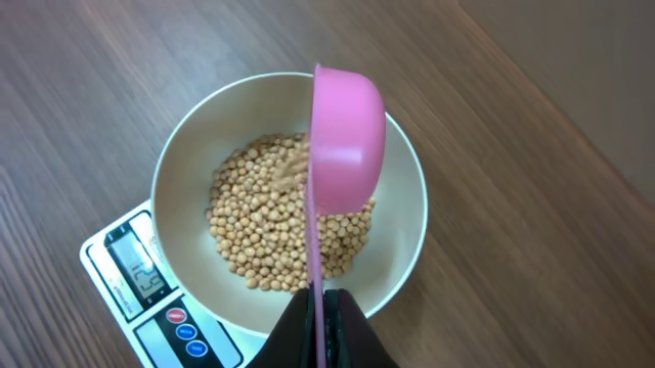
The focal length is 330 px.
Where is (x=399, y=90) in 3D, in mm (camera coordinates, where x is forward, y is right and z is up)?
(360, 82, 101)

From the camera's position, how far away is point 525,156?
1.180 feet

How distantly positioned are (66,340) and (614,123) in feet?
1.886

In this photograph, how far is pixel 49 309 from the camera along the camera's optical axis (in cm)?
25.2

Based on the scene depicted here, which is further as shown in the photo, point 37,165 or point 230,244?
point 37,165

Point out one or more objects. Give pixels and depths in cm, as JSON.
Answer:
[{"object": "pink scoop", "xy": [348, 133], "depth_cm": 13.1}]

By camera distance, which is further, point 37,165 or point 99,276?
point 37,165

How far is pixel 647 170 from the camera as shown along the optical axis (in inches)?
14.21

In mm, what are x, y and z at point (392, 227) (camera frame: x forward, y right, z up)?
(239, 49, -32)

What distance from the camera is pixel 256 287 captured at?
23.7cm

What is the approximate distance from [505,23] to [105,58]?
0.434 meters

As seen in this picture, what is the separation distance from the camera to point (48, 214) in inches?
10.66

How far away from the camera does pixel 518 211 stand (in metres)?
0.339

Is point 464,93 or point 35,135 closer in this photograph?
point 35,135

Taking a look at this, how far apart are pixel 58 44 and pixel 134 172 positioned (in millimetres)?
154

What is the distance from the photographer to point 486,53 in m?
0.395

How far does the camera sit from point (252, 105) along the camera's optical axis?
236 millimetres

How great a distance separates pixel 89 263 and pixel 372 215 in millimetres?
221
